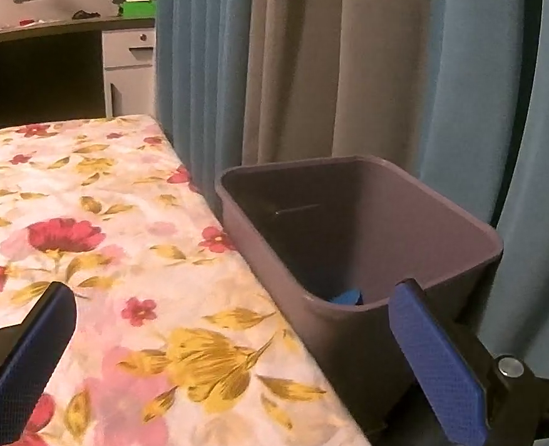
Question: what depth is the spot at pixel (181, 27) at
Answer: 97.6 cm

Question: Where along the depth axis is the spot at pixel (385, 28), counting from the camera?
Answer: 41.9 cm

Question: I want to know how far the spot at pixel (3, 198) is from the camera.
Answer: 39.0 cm

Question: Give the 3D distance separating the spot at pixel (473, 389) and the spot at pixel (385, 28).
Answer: 45.4 cm

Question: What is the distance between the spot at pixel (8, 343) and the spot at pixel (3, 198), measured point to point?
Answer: 42.1 cm

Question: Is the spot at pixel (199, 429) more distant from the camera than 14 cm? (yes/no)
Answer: Yes

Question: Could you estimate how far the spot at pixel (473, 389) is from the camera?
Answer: 6.7 cm

